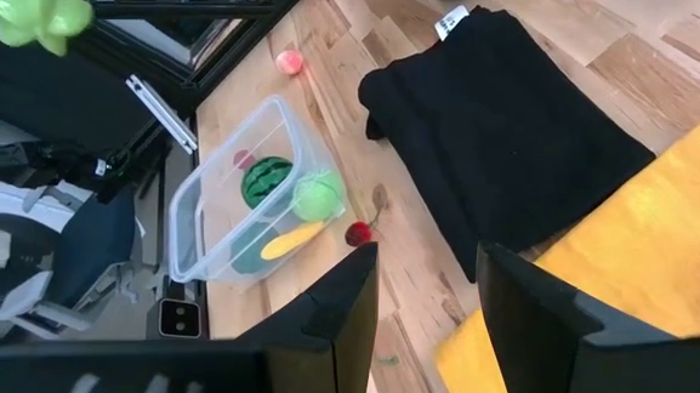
If this photo were flipped horizontally, would the striped green melon appear on the left or right side of the gripper? Return JSON.
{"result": "right"}
For someone behind the camera facing the same way, is the yellow cloth seen at (670, 254) on their left-hand side? Return JSON.
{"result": "no"}
